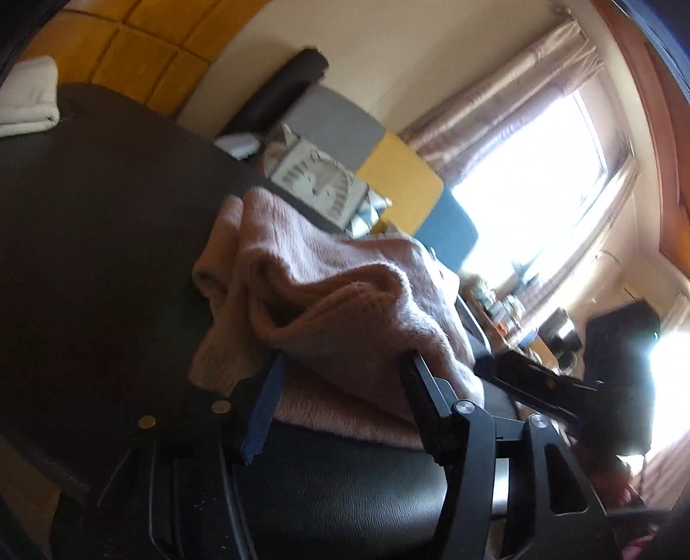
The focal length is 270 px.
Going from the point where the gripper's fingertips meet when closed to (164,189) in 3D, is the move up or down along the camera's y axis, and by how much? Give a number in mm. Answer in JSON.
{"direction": "up", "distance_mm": 147}

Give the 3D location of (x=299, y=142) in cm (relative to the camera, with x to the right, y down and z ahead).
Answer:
(-14.1, -51.7, 82.6)

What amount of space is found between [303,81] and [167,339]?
1.124 meters

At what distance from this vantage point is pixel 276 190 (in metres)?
0.478

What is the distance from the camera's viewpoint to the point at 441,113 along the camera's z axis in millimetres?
1032

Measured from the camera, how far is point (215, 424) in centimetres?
6.8

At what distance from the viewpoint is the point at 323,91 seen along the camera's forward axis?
841 millimetres

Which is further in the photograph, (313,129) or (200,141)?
(313,129)

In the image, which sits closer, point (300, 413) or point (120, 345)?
point (120, 345)

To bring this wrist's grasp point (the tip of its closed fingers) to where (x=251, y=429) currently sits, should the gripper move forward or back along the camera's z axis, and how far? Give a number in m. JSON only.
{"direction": "back", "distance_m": 0.060}

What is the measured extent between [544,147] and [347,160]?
4.643 ft

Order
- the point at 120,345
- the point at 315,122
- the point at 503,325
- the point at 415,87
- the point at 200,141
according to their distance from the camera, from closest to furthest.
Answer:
the point at 120,345, the point at 200,141, the point at 315,122, the point at 415,87, the point at 503,325

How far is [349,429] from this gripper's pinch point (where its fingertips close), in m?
0.079

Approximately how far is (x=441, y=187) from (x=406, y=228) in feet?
0.913

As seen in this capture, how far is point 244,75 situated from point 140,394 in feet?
4.396

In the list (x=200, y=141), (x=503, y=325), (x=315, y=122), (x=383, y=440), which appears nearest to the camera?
(x=383, y=440)

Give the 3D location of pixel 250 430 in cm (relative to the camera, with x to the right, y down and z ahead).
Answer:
(-2.7, 4.3, 6.9)

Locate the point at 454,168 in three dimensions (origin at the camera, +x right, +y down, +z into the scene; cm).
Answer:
(56.8, -60.3, 113.6)

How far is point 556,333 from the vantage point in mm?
2116

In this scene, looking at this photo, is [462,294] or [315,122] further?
[462,294]

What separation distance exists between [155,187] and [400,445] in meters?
0.359

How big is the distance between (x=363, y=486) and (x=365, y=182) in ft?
3.378

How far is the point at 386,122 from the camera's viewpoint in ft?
3.635

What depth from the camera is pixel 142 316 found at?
0.133 m

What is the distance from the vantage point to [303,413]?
15.9 centimetres

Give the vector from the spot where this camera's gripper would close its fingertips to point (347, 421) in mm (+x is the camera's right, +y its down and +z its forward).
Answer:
(6, 60, 42)

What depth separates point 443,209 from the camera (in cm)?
114.4
